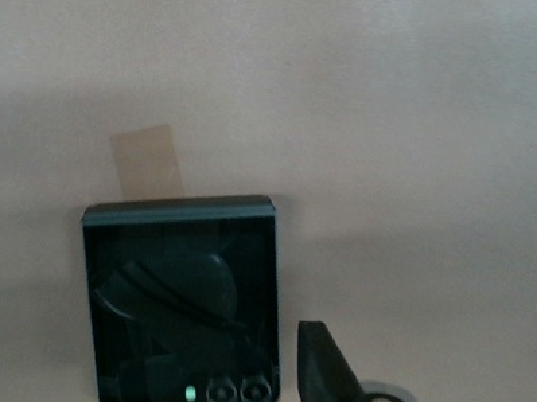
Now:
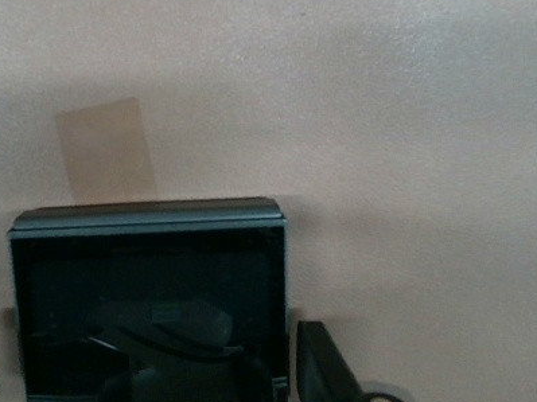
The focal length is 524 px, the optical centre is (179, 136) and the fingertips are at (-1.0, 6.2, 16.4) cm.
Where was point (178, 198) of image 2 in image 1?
[200, 191]
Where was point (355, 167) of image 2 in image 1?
[331, 161]
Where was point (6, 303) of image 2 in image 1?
[78, 276]
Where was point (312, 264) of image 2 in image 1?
[297, 243]
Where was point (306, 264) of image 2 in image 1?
[293, 243]
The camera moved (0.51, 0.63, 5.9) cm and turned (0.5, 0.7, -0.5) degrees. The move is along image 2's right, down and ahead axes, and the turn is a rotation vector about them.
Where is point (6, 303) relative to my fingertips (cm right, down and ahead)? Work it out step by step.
In image 1: (78, 276)
Lens distortion: small
Corrected for the turn = (78, 276) rotated by (-0.5, -0.7, 0.5) degrees = (70, 280)
Disparity in x = 70 − 6 = 64 px
Pixels from centre = 70 − 179 = -109 px
Depth = (focal length × move right − pixels from centre × move ahead) ÷ disparity = (524 × 0.51 − (-109) × 5.9) ÷ 64 = (267.24 − (-643.1)) ÷ 64 = 910.34 ÷ 64 = 14.2 cm
Right of the camera = (x − centre x) × depth ÷ focal length = (6 − 179) × 14.2 ÷ 524 = -4.7 cm
Down from the camera = (y − centre y) × depth ÷ focal length = (303 − 136) × 14.2 ÷ 524 = 4.5 cm
From the fingertips = (right, down, depth) − fingertips = (-4.7, 4.5, 14.2) − (-1.0, 6.2, 16.4) = (-3.7, -1.7, -2.2) cm
Between the fingers? no
